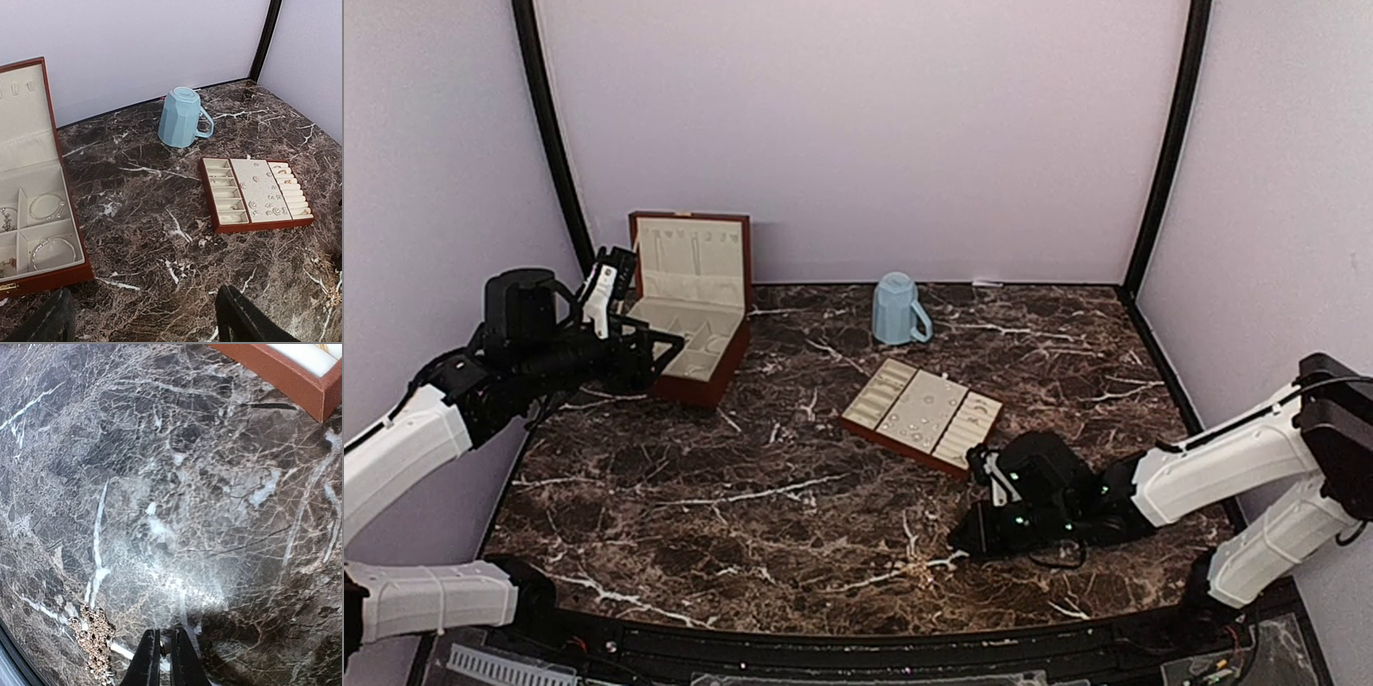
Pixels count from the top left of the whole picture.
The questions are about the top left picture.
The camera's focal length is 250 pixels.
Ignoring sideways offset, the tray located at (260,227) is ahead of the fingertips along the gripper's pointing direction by 24.7 cm.
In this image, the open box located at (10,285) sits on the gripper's left.
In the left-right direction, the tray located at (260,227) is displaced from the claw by 20.0 cm to the right.
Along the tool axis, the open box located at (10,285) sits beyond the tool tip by 10.9 cm.
